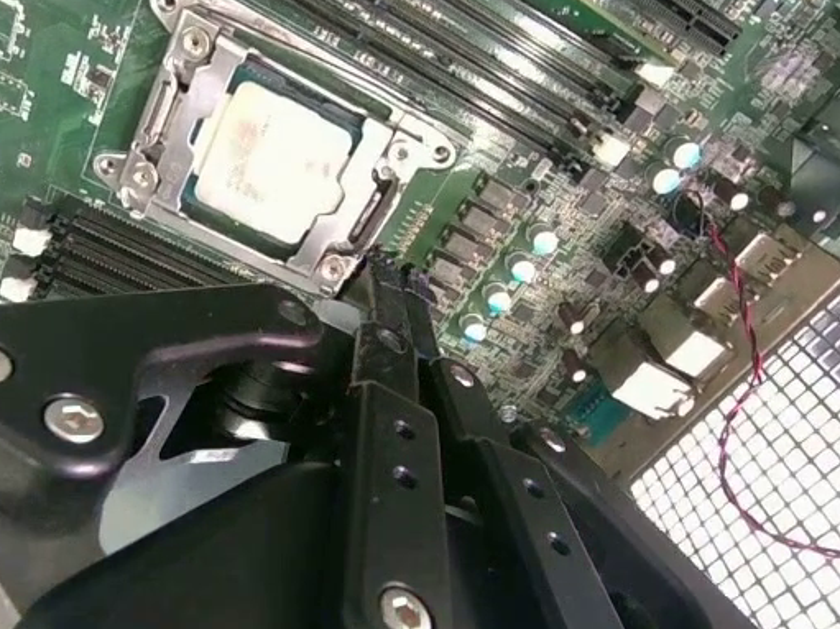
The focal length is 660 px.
the cpu grasp width - 1.8 inches
estimated 3D distance, the cover at [183, 46] to the cpu at [270, 155] - 1.6 inches
